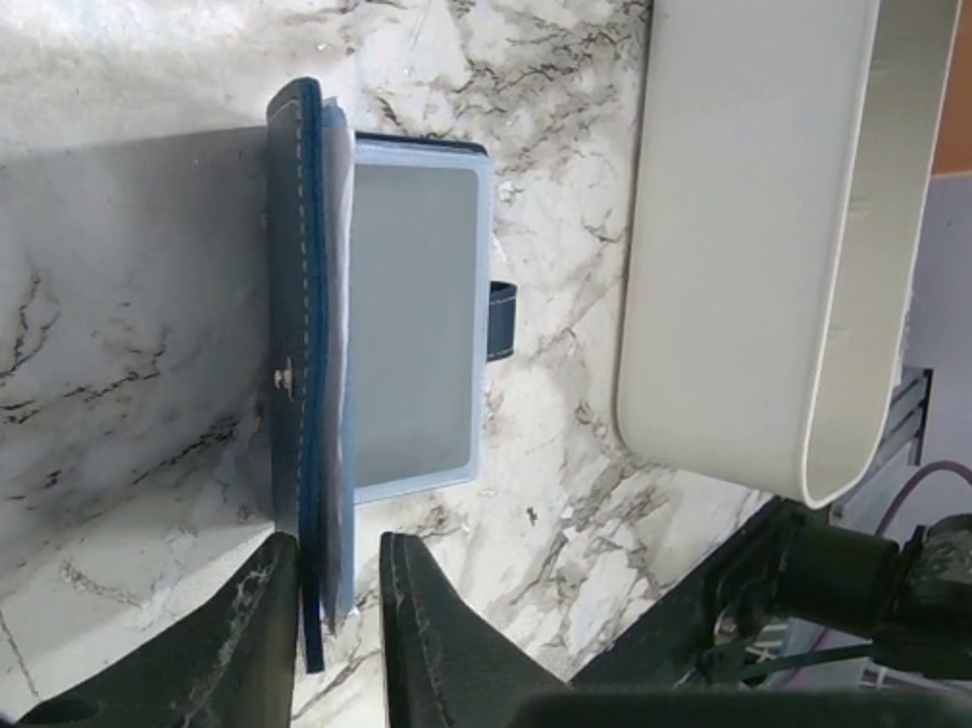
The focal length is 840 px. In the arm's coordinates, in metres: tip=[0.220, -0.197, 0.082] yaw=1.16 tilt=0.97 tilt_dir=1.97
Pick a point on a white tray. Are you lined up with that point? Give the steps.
White tray: pixel (799, 60)
Where the gripper would land if lowered straight down: (142, 477)
Error right in the image ≈ 0.208 m
Error up in the image ≈ 0.113 m
Image right, in the arm's axes = (cos(yaw), sin(yaw)) = (cos(1.16), sin(1.16)) = (0.399, 0.917)
Image up, in the arm's axes = (-sin(yaw), cos(yaw)) = (-0.917, 0.399)
Move = error right × image right + error up × image up = 0.208 × (0.399, 0.917) + 0.113 × (-0.917, 0.399) = (-0.021, 0.236) m
Target = tip + move = (0.220, -0.197) + (-0.021, 0.236) = (0.199, 0.039) m
Length of the move = √((-0.021)² + 0.236²) = 0.237 m
Lined up (within 0.02 m)? 0.237 ≥ 0.02, so no
